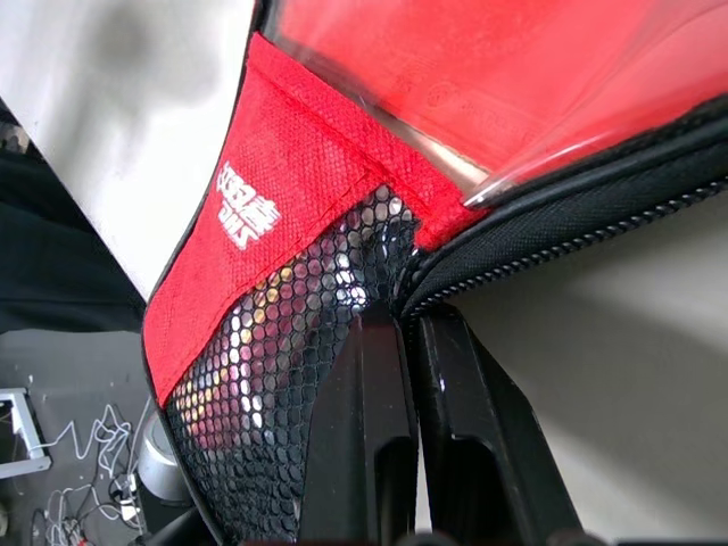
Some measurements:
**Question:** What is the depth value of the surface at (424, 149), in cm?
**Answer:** 11.4cm

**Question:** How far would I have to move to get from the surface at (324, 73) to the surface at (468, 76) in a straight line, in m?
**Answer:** 0.049m

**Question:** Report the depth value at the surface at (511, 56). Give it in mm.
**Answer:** 100mm

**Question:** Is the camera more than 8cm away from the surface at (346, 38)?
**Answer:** yes

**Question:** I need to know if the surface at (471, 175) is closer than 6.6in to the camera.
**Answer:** yes

